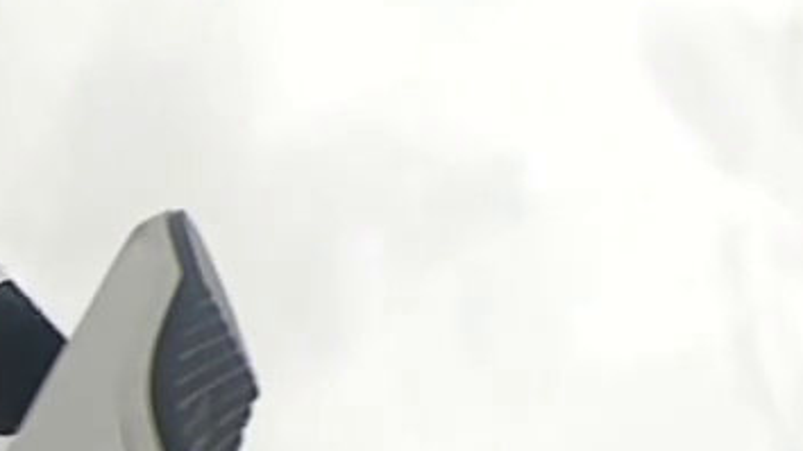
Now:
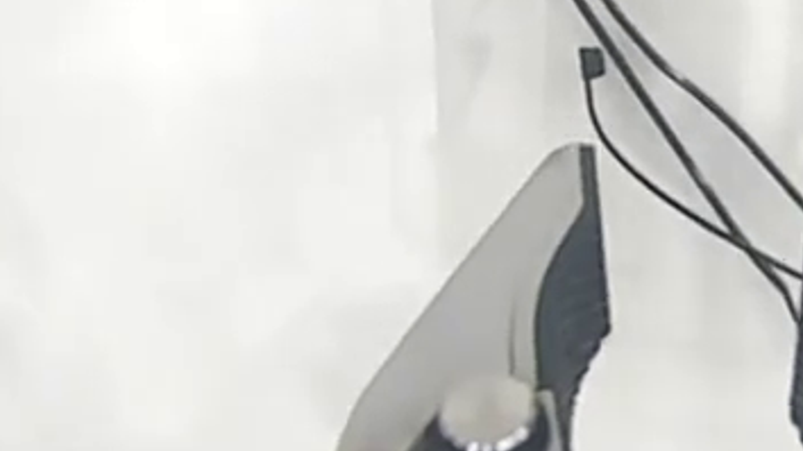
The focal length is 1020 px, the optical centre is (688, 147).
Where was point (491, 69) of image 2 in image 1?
out of view
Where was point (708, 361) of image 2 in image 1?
out of view
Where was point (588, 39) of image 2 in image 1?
out of view
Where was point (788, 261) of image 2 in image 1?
out of view
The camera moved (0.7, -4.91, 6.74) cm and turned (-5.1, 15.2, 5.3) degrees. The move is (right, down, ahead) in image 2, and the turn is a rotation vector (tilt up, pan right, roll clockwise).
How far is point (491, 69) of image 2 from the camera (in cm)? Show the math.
Match in image 1: out of view, so can't triangulate
Depth by eye: about 16.2 cm
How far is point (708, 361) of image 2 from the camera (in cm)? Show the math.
Match in image 1: out of view, so can't triangulate
Depth by eye: about 18.0 cm
